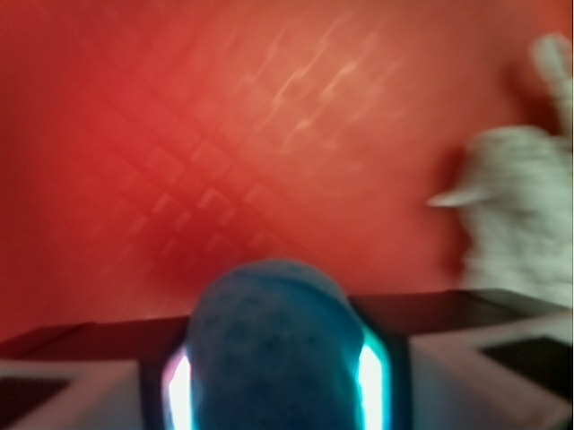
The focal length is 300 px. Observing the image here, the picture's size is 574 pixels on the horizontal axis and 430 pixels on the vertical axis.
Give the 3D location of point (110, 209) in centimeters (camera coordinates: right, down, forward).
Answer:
(-5.6, -0.4, 10.0)

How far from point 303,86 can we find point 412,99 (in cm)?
3.6

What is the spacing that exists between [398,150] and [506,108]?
0.042 m

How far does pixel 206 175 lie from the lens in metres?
0.099

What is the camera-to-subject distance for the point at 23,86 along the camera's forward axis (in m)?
0.093

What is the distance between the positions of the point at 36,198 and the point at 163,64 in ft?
0.213

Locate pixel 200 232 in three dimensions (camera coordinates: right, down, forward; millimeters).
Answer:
(-25, 5, 102)

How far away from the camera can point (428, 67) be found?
0.094 m

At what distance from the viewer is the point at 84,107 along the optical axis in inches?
3.75

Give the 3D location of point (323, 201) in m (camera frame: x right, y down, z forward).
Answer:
(0.017, -0.006, 0.100)

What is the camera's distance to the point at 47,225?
3.98 inches

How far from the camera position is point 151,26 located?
0.300 ft

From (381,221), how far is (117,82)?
0.100m

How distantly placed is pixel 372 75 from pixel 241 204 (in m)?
0.060

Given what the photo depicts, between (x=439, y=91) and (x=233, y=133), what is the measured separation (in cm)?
7.0

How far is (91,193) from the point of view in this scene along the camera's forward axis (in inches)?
3.92

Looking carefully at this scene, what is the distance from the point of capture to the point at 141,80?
94 millimetres

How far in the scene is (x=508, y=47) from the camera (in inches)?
3.64
